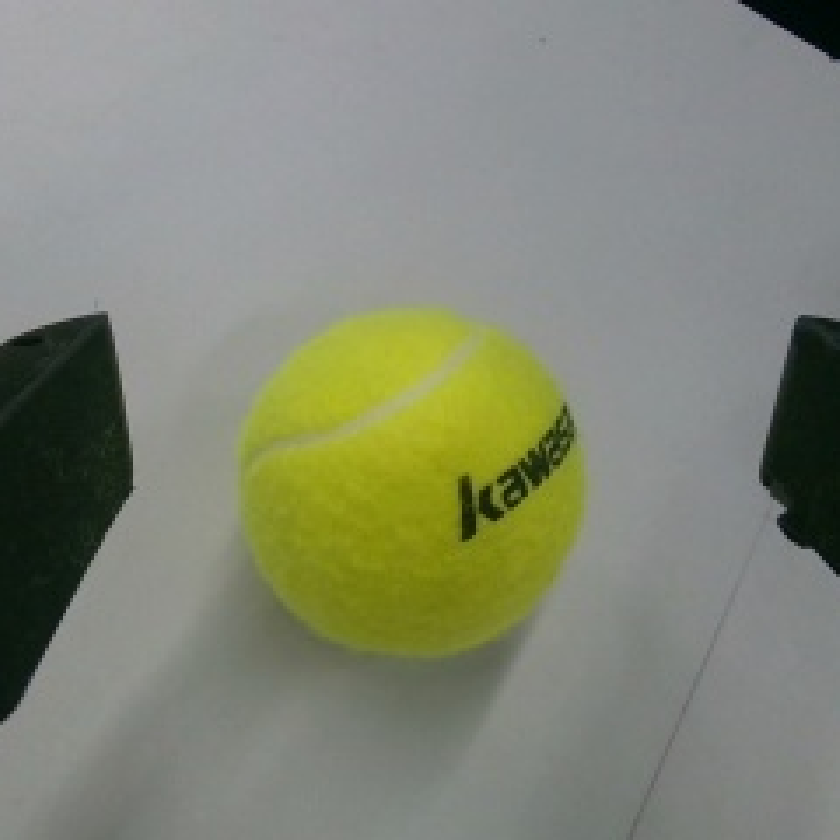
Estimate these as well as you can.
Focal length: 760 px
<question>How wide is the yellow-green tennis ball at <411, 481> from the gripper's point of view in centimetres? Just the number.</question>
<answer>6.1</answer>
<question>Report the depth value at the yellow-green tennis ball at <411, 481>. I need it in centimetres. Just the number.</question>
<answer>11.7</answer>
